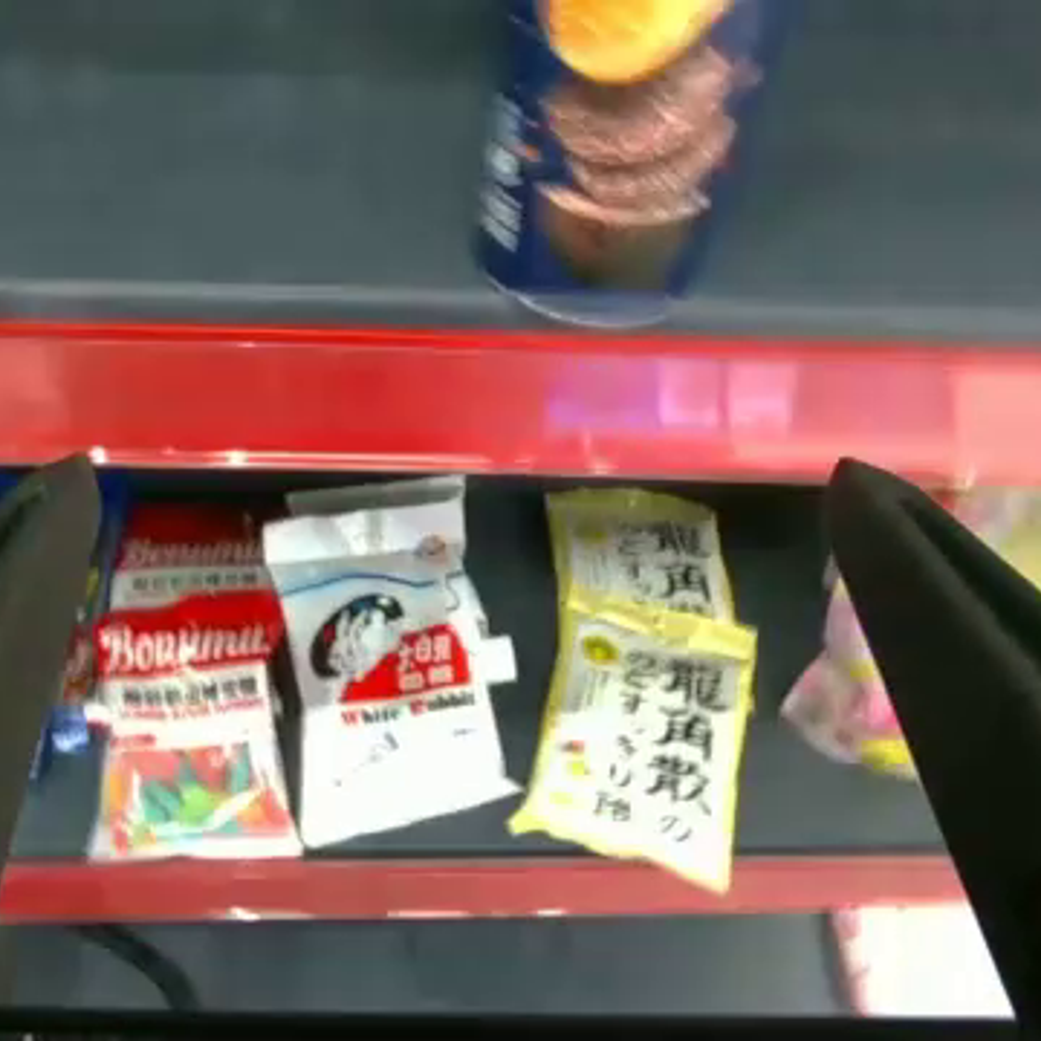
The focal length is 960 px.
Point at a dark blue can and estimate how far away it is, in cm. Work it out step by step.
Pixel: (623, 146)
Edge pixels: (490, 129), (721, 170)
Size in pixels = sqrt((721 - 490)^2 + (170 - 129)^2) = 235 px
Physical size ≈ 5.7 cm
Distance from the camera = focal length * physical size / size in pixels = 960 * 5.7 / 235 = 23.3 cm
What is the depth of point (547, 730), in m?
0.62
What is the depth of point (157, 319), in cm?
25.6
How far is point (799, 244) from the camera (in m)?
0.28
